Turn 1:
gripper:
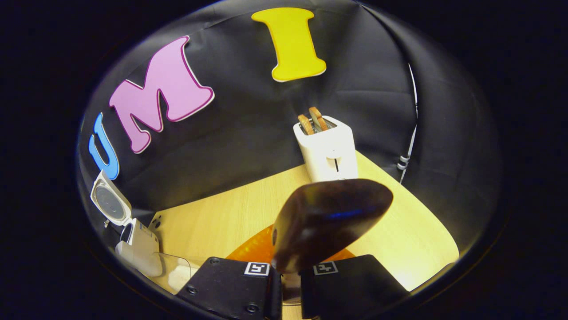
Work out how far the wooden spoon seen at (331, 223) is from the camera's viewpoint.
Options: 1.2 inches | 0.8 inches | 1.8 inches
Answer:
1.8 inches
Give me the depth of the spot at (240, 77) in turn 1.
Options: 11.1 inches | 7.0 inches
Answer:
11.1 inches
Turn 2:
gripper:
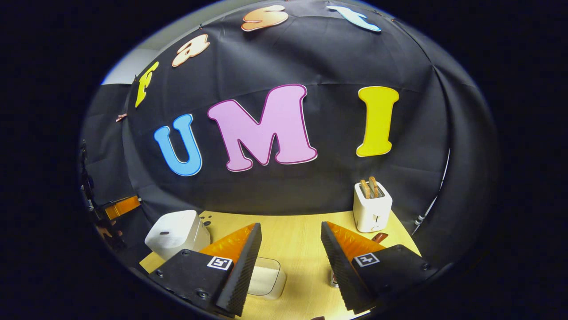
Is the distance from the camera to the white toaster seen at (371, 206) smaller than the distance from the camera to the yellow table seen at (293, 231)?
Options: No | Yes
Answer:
Yes
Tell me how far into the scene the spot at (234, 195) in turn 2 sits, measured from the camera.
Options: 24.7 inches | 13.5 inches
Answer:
24.7 inches
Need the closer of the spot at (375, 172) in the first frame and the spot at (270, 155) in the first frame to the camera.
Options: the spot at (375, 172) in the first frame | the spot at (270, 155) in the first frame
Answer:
the spot at (375, 172) in the first frame
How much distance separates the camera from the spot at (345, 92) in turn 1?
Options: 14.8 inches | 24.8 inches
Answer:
14.8 inches
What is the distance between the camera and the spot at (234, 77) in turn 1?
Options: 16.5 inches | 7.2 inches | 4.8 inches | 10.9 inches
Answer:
10.9 inches
